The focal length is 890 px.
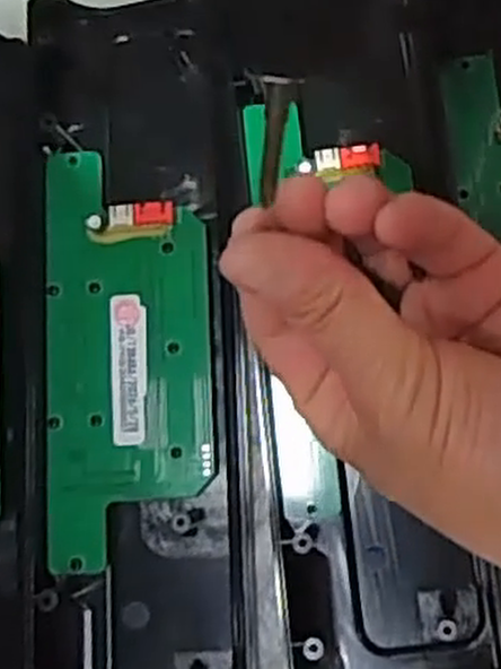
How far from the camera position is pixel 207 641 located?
29.5 cm

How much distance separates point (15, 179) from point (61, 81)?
39mm

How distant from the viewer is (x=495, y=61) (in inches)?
11.61

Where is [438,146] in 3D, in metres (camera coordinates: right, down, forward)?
(0.064, -0.064, 0.294)

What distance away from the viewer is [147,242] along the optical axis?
11.94 inches

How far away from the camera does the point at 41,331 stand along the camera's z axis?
1.004 ft

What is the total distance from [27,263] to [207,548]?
0.113 metres

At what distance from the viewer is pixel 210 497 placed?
29.6cm

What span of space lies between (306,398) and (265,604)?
3.85 inches

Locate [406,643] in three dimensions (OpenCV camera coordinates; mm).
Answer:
(50, 98, 285)

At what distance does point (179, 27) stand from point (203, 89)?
2.4 centimetres

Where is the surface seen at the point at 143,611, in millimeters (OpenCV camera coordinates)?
(-34, 89, 298)

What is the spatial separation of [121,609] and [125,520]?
0.094 feet

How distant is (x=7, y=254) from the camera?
12.31 inches

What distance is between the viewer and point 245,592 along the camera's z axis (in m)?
0.298

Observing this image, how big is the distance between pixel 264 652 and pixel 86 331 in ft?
0.393

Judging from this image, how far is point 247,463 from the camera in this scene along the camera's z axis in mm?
301

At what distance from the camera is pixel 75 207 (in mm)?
308
